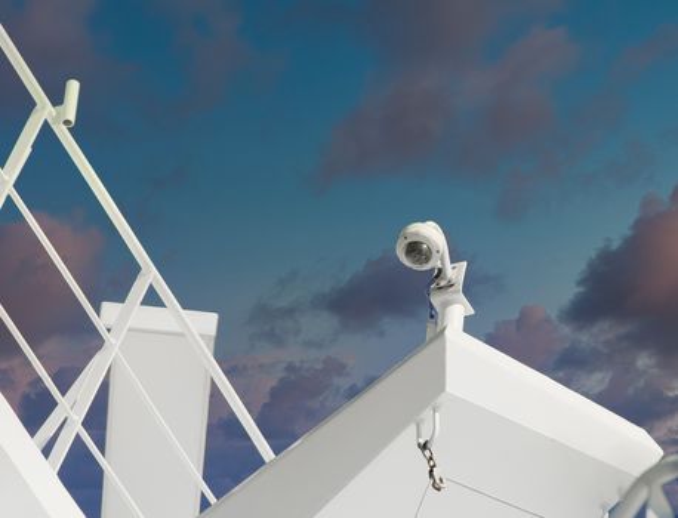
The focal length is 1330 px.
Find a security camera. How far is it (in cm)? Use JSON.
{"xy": [424, 247], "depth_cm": 385.7}
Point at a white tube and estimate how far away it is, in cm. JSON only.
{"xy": [70, 104], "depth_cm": 408.7}
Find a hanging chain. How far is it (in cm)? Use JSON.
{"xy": [431, 466], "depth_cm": 302.5}
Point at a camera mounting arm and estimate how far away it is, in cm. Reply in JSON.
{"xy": [449, 298], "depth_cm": 385.1}
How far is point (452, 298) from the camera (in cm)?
384.3
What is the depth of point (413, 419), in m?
3.018
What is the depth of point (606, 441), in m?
3.199
